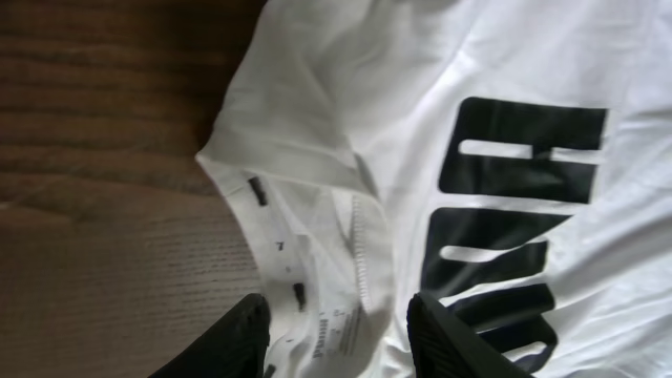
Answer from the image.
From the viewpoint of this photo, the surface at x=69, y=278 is 15.0 cm away.
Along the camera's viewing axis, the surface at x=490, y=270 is 19.5 cm out.
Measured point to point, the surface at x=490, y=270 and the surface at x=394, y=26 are 14.1 cm apart.
